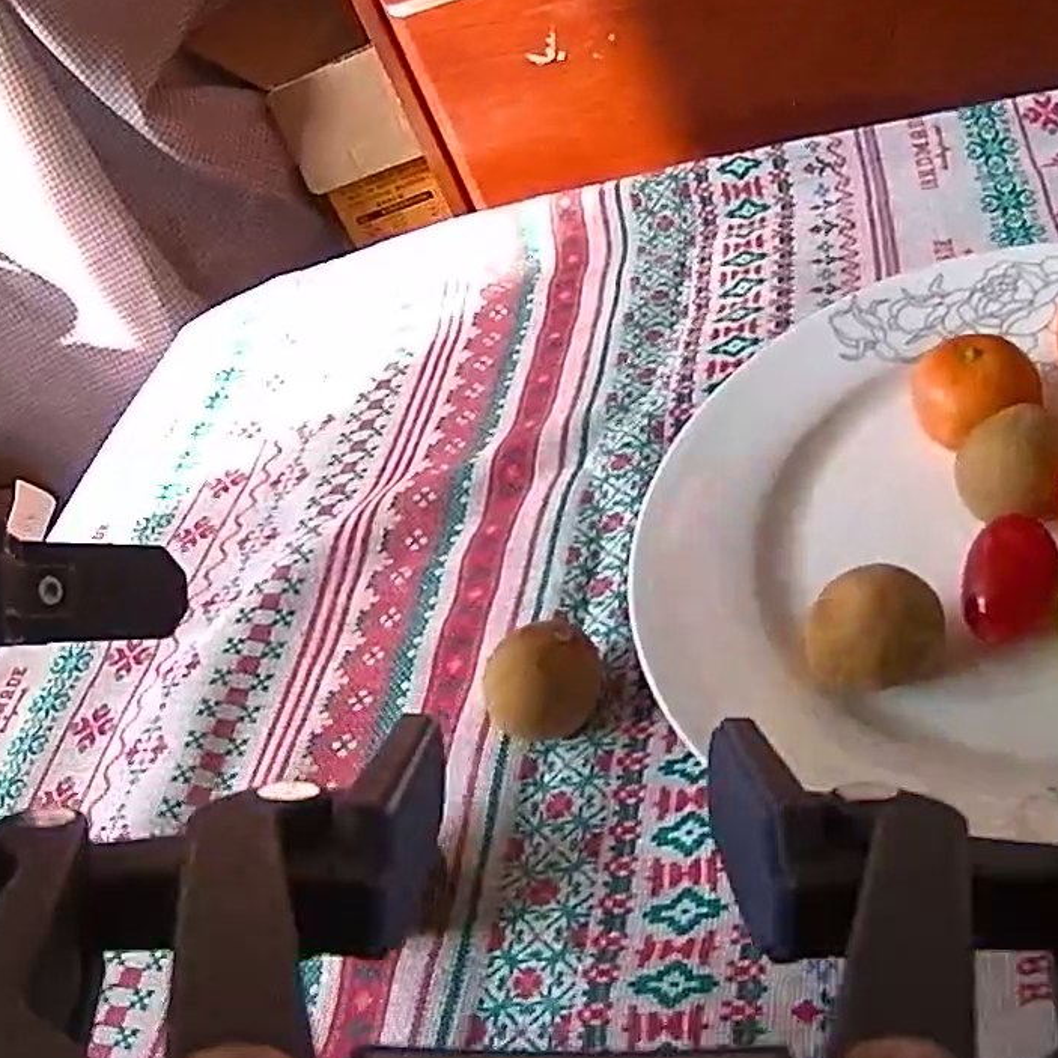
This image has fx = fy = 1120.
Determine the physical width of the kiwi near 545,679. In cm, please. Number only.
3
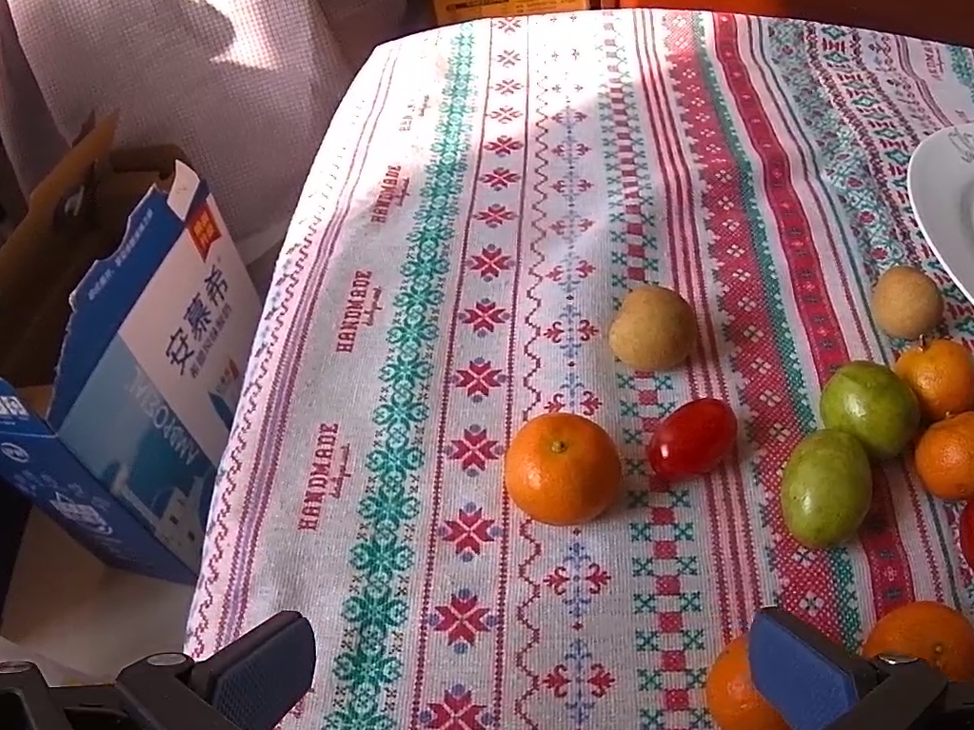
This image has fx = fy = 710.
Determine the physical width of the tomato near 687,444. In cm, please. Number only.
2
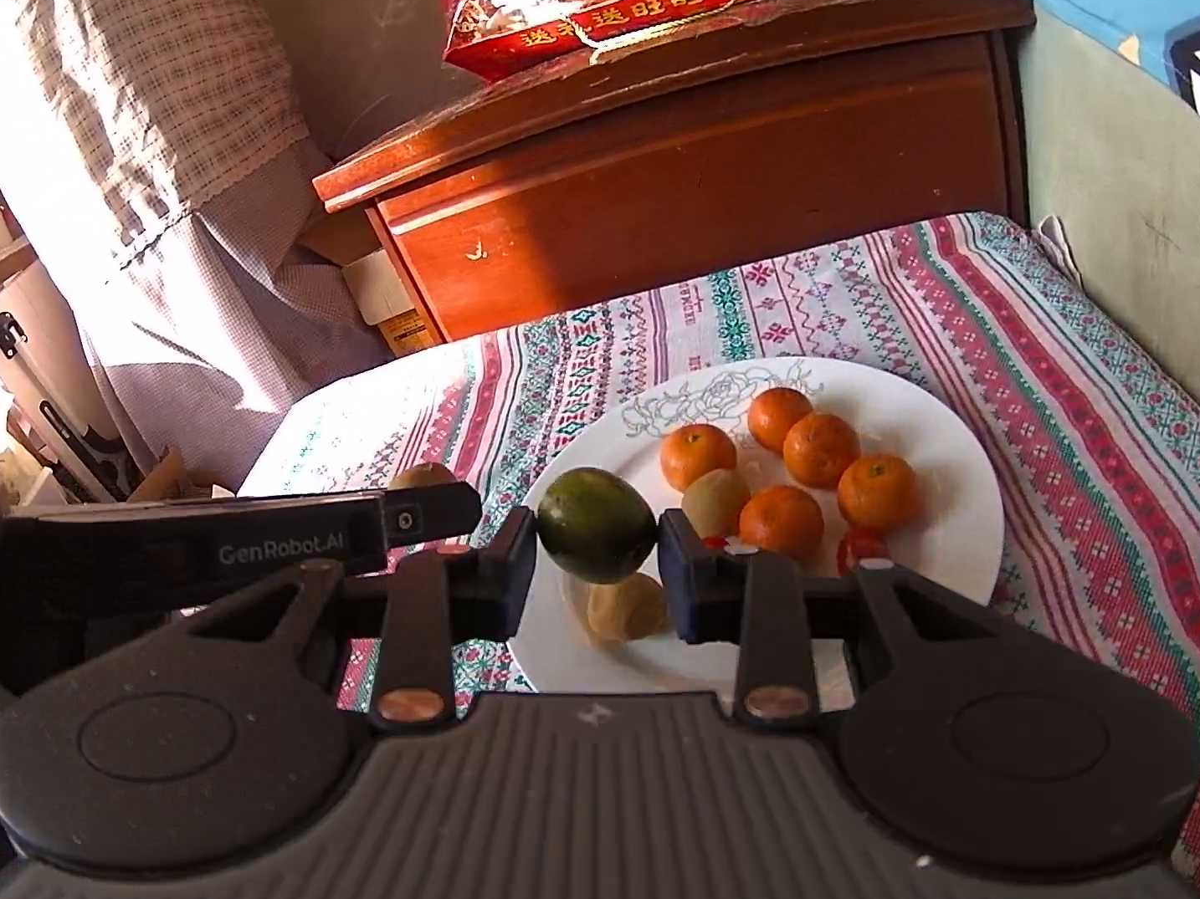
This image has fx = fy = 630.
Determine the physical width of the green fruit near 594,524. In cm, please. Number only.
3
